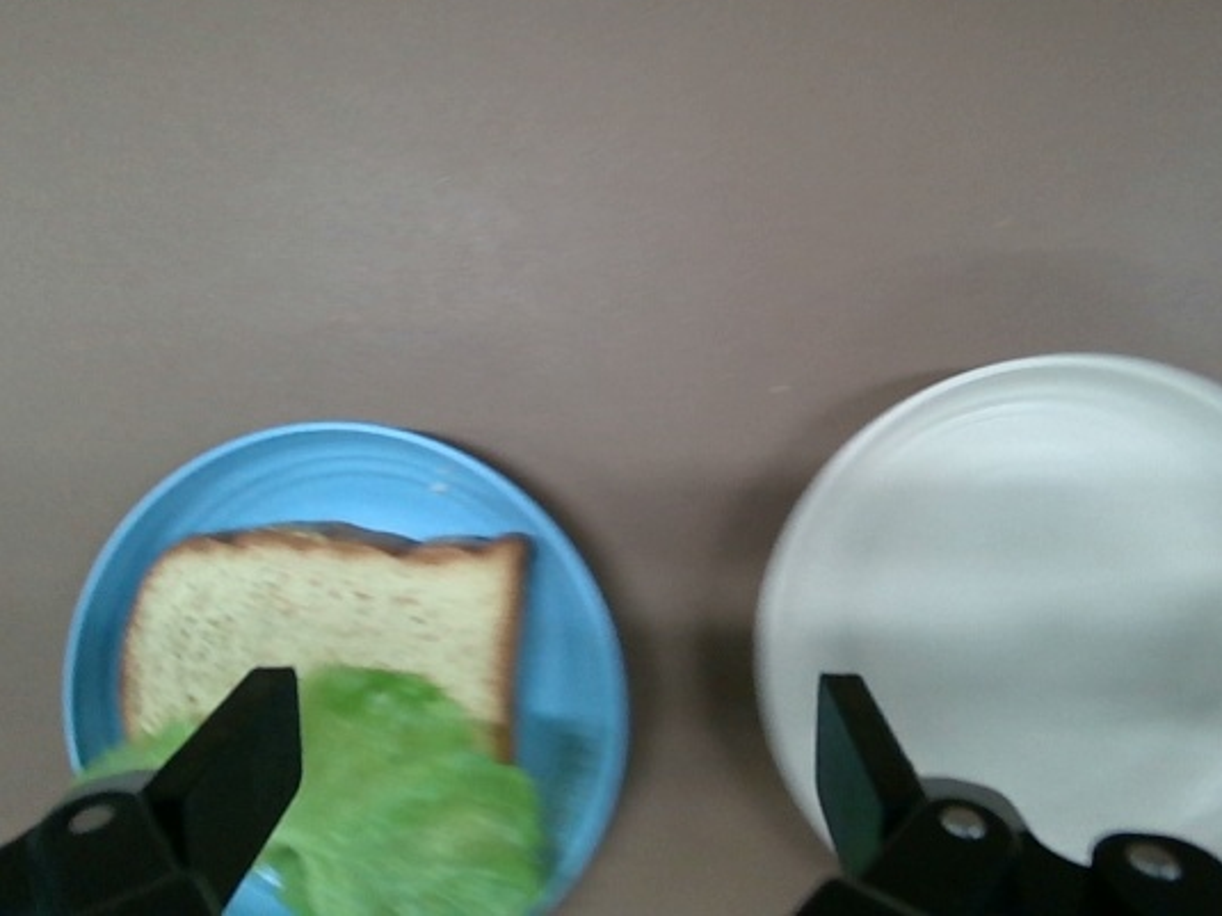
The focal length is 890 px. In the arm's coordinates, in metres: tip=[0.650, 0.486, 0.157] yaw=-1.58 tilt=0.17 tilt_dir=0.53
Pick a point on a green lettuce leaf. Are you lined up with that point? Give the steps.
Green lettuce leaf: pixel (407, 823)
Where the gripper would land: (628, 546)
Error right in the image: about -0.071 m
Error up in the image: about -0.086 m
Image right, in the arm's axes = (cos(yaw), sin(yaw)) = (cos(-1.58), sin(-1.58)) = (-0.009, -1.000)
Image up, in the arm's axes = (-sin(yaw), cos(yaw)) = (1.000, -0.009)
Move = error right * image right + error up * image up = -0.071 * (-0.009, -1.000) + (-0.086) * (1.000, -0.009) = (-0.085, 0.072) m
Target = tip + move = (0.650, 0.486) + (-0.085, 0.072) = (0.565, 0.558) m
Length of the move = sqrt((-0.085)^2 + 0.072^2) = 0.111 m
Lined up (within 0.02 m)? 0.111 >= 0.02, so no
